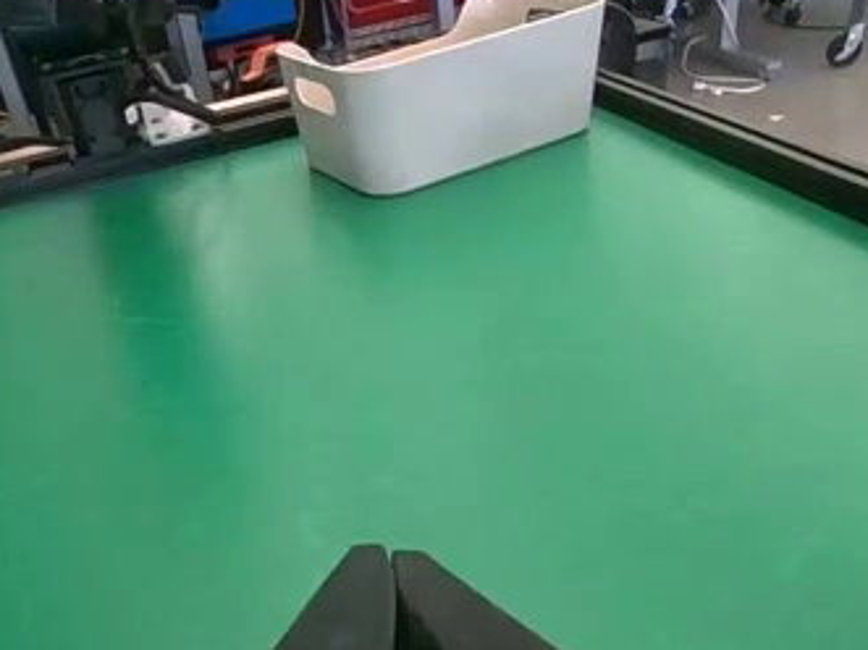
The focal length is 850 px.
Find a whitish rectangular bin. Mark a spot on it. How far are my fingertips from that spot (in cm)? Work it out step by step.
Where the fingertips would meet: at (394, 582), depth: about 10.9 cm
Whitish rectangular bin: at (418, 114), depth: about 51.2 cm
Forward = object depth - fingertip depth = 51.2 - 10.9 = 40.3 cm
Right of the fingertips: about 5.4 cm
Down from the fingertips: about -21.4 cm
Total distance = sqrt(forward^2 + right^2 + down^2) = sqrt(40.3^2 + 5.4^2 + (-21.4)^2) = 45.9 cm
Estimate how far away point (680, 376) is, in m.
0.334
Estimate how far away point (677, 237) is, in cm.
43.2
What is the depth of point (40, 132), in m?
0.754
